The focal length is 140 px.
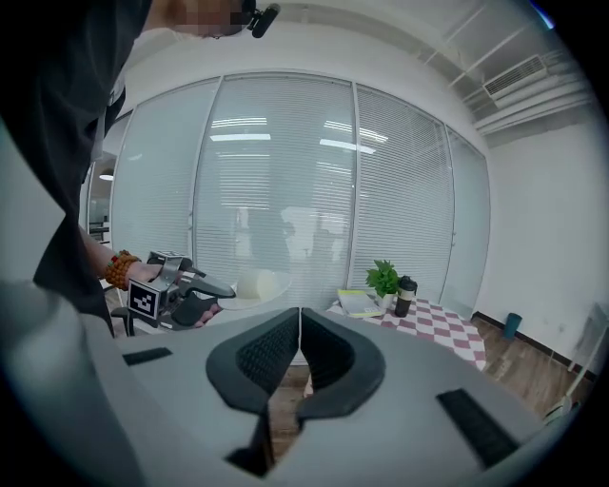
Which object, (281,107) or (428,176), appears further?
(428,176)

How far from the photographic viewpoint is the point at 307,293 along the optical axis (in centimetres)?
97.0

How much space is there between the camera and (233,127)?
32.05 inches

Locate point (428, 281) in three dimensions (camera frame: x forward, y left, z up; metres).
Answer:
(1.047, -1.146, -0.371)

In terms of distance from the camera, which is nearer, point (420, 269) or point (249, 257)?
point (249, 257)

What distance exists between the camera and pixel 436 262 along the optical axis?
3.404 feet

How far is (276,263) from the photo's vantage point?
93.3 cm

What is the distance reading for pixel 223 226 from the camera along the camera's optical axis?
34.72 inches

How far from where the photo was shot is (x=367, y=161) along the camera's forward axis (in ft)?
2.975

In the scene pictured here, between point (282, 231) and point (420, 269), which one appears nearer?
point (282, 231)

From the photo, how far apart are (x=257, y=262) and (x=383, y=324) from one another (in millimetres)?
810

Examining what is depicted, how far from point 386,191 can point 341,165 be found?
388 mm

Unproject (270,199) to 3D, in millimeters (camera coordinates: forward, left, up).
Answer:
(890, 208, 264)

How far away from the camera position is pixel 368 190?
92.7 centimetres

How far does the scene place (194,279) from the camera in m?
0.227

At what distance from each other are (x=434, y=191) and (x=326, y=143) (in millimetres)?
1026

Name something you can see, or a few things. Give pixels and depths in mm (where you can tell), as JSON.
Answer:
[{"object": "plate", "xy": [253, 303], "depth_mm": 241}, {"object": "table", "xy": [429, 329]}]

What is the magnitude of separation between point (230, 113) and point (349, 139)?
2.965 ft
